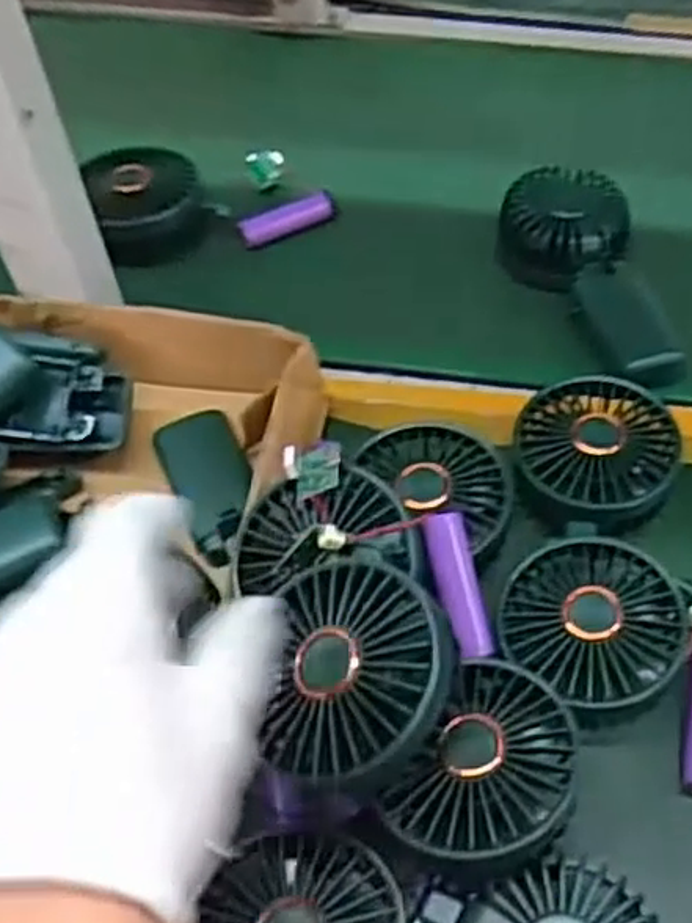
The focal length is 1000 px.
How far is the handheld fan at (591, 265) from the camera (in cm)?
63.9
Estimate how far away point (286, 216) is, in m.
0.69
